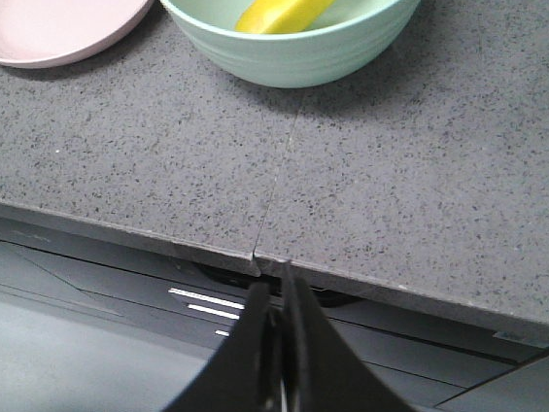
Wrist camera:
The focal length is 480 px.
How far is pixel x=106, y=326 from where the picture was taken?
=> I'd estimate 120.4 cm.
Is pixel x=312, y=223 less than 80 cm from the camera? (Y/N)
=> Y
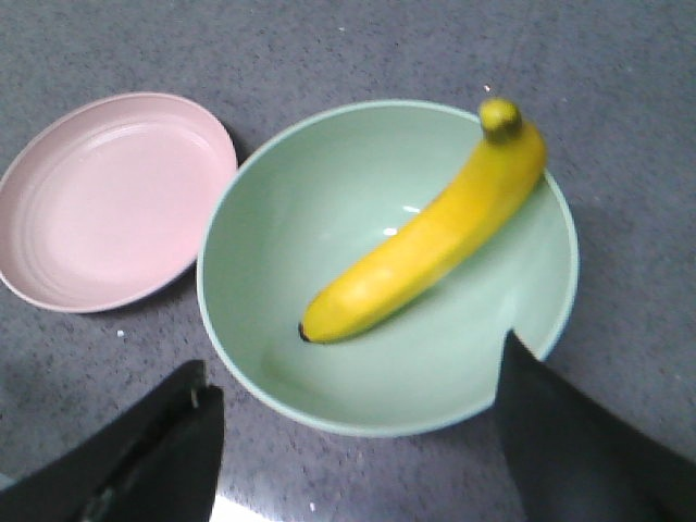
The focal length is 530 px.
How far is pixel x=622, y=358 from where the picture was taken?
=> I'd estimate 33.1 cm.
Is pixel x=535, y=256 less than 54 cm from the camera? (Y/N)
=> Y
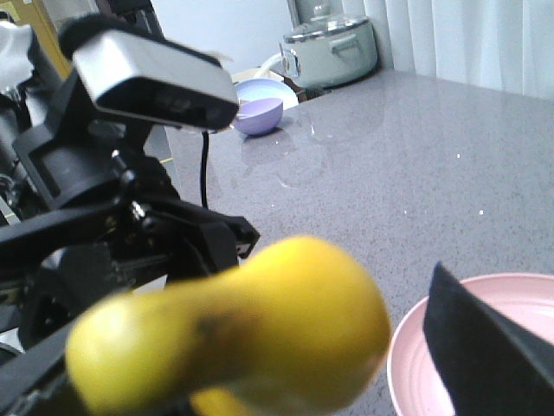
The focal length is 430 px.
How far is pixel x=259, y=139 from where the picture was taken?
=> I'd estimate 93.1 cm.
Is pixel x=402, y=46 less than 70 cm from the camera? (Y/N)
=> N
